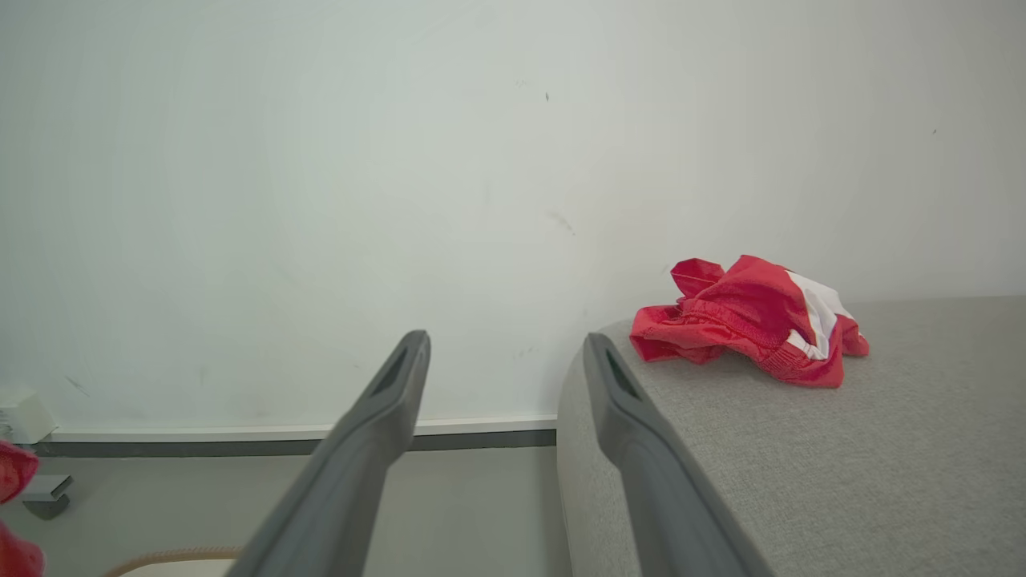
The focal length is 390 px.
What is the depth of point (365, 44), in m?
0.466
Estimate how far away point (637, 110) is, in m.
0.502
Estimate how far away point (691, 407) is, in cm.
32.7
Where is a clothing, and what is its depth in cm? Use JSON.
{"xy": [753, 309], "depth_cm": 33.0}
